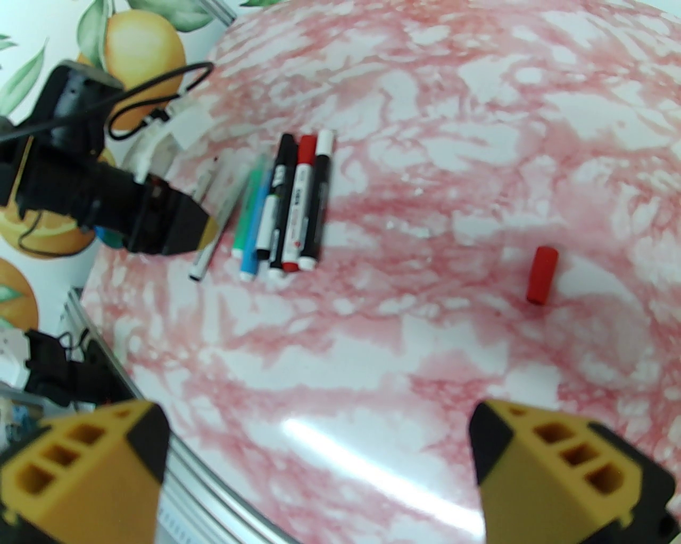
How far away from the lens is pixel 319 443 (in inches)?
9.94

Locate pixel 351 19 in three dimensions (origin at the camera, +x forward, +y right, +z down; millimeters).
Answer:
(421, 47, -340)

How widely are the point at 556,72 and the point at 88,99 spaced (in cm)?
39.9

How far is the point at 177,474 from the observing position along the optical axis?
0.314 m

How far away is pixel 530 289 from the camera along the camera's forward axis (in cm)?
20.2

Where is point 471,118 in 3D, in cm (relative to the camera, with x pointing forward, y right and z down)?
(27.7, 13.5, -12.3)

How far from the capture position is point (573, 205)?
0.209 meters

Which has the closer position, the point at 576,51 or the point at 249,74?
the point at 576,51

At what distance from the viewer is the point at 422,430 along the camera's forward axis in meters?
0.218

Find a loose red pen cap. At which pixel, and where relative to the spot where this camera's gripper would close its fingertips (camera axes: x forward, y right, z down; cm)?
(542,273), offset (11.0, 14.5, -3.7)

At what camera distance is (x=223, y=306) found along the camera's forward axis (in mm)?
354

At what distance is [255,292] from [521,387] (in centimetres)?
24.8

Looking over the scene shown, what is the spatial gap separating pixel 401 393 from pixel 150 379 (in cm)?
30.9

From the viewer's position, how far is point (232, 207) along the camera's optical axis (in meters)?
0.392

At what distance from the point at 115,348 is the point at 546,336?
1.725ft

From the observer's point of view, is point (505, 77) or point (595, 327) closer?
point (595, 327)

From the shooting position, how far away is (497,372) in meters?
0.206

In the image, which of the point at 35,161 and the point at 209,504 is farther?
the point at 209,504
